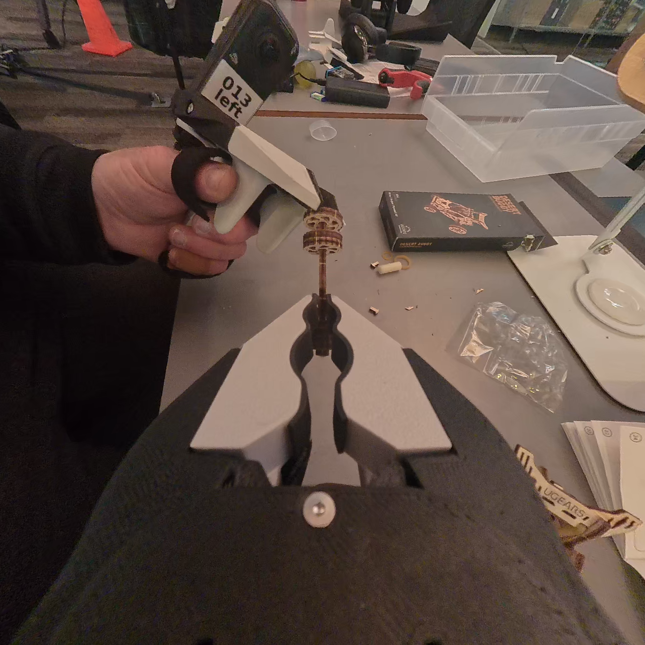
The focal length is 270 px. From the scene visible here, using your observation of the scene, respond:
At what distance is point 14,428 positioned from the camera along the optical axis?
21.4 cm

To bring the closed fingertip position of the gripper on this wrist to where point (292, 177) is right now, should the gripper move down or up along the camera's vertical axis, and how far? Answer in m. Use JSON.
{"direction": "up", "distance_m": 0.059}

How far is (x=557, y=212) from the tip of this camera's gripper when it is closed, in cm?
45.7

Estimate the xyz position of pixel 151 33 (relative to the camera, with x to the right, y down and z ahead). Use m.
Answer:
(-0.925, -1.562, 1.462)

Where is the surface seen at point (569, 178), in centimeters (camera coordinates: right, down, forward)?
(42.1, -24.5, 46.1)

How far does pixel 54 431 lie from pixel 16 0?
17.616 ft

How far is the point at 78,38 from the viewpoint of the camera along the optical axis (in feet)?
8.294

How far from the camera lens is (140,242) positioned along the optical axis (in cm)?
21.6

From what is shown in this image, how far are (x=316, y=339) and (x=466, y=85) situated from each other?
0.617 m

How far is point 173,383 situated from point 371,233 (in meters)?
0.278

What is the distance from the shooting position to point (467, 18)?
3.380 ft

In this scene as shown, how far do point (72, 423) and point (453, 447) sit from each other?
0.341 metres

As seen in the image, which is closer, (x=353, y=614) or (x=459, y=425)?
(x=353, y=614)

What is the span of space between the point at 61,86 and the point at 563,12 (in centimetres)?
561.3

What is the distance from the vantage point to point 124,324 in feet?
0.939

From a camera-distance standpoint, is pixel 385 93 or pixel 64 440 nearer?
pixel 64 440

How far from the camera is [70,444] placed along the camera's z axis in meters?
0.240

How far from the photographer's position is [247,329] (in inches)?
10.17

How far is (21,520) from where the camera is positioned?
19.1 centimetres

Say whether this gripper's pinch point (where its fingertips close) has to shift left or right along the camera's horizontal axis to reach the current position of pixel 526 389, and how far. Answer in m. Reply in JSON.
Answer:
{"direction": "right", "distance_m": 0.182}

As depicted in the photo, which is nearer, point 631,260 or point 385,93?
point 631,260

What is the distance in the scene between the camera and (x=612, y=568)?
0.180 m

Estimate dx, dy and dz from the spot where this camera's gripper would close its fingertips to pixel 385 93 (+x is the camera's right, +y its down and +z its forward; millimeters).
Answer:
(124, -439, 384)

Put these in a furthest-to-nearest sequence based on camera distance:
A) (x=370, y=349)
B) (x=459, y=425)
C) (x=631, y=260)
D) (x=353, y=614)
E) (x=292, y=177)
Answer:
(x=631, y=260) → (x=292, y=177) → (x=370, y=349) → (x=459, y=425) → (x=353, y=614)

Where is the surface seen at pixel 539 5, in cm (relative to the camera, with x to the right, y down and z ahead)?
(269.1, -393.2, 335.3)

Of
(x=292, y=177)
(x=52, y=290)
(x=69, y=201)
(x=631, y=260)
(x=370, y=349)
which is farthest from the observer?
(x=631, y=260)

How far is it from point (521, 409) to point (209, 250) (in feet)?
0.961
